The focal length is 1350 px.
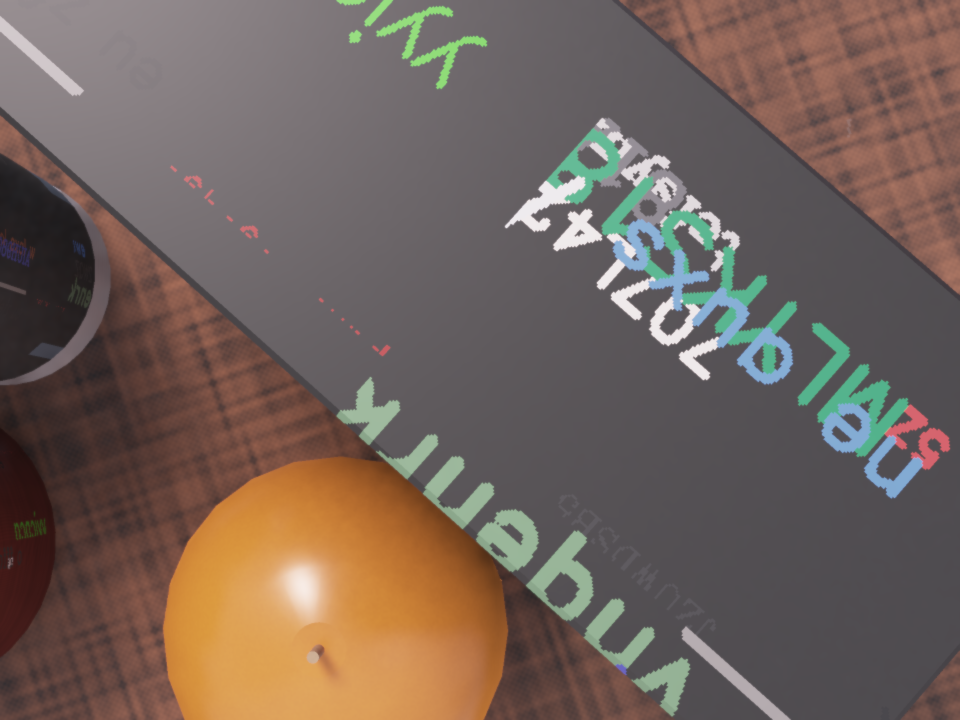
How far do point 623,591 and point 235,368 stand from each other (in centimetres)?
23.3

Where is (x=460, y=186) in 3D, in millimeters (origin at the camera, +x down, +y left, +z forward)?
(-20, 2, 154)

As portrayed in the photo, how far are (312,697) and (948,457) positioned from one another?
174 mm

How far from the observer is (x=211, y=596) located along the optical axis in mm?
296

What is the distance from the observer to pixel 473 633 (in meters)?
0.302

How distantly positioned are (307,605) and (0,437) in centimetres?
11.3

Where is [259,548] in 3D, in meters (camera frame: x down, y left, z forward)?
(0.041, 0.048, 0.296)

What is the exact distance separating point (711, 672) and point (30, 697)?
0.865ft

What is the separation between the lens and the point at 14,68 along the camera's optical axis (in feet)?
0.509

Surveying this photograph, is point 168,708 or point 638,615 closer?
point 638,615

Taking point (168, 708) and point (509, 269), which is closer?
point (509, 269)

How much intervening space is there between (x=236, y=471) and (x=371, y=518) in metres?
0.079

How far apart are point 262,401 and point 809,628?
23.8 centimetres

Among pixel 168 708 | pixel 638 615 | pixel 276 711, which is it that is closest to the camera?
pixel 638 615

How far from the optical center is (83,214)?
363mm

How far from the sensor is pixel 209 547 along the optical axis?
0.998 feet

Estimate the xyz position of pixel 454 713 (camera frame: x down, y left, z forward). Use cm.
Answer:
(7.9, 0.6, 30.0)

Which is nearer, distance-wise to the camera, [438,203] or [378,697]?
[438,203]

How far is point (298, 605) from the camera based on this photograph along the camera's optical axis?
28.9 cm

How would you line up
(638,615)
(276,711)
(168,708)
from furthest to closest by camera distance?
(168,708), (276,711), (638,615)

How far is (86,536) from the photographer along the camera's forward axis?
1.198ft

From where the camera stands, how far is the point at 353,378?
0.153 meters

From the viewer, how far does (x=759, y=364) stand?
15.3 centimetres
